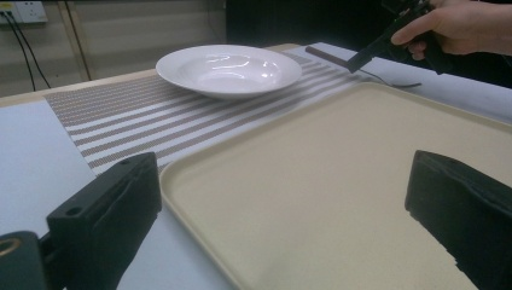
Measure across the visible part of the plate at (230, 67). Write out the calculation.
Physical size ≈ 20.2 cm
Edges: (157, 72), (302, 72)
Size in the image = 302 - 157 = 145 px
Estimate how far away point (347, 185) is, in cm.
23.3
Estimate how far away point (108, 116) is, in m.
0.31
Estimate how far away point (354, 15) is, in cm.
101.0
